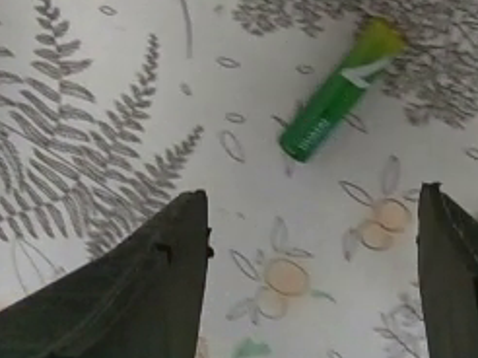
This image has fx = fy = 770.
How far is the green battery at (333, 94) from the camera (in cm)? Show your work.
True size ~ 4.2 cm
Edge pixels: (286, 150), (391, 28)
Apparent size = sqrt((391 - 286)**2 + (150 - 28)**2) = 161 px
Depth = focal length * true size / apparent size = 770 * 4.2 / 161 = 20.1 cm
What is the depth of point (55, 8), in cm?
21.5
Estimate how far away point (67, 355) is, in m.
0.073
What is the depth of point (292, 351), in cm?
22.4
